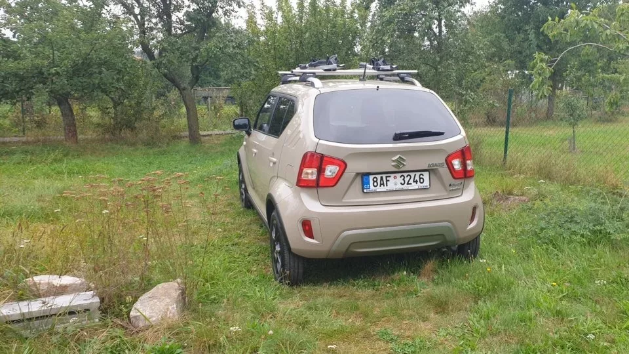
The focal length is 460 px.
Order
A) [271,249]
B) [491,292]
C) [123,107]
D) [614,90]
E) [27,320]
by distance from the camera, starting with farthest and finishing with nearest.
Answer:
1. [123,107]
2. [614,90]
3. [271,249]
4. [491,292]
5. [27,320]

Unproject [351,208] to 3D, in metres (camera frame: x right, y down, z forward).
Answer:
(0.26, 0.23, 3.31)

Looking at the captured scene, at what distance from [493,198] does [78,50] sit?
1032 cm

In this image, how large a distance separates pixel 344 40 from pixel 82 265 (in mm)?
11714

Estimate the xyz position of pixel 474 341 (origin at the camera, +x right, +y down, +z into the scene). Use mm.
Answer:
(943, 970, 2729)

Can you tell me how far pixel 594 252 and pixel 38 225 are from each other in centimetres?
537

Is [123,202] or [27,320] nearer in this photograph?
[27,320]

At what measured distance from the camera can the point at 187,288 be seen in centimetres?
324

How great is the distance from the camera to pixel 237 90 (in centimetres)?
1677

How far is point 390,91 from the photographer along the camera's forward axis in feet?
12.4

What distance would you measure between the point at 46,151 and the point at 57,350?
1072 centimetres

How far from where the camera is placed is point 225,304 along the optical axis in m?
3.26

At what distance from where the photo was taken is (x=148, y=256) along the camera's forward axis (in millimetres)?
3430

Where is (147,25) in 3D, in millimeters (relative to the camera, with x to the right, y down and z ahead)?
(-4776, -4327, 13227)

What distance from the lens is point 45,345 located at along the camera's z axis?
8.43 ft

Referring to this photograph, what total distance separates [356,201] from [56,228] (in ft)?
9.78

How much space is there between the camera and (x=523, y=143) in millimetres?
8367

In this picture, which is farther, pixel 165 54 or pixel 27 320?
pixel 165 54

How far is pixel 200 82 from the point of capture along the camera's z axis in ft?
122

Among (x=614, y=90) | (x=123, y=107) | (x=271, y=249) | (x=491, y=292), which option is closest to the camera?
(x=491, y=292)

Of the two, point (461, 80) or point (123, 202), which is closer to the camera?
point (123, 202)

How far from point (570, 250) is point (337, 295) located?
2.11 m

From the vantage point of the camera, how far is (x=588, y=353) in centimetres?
253
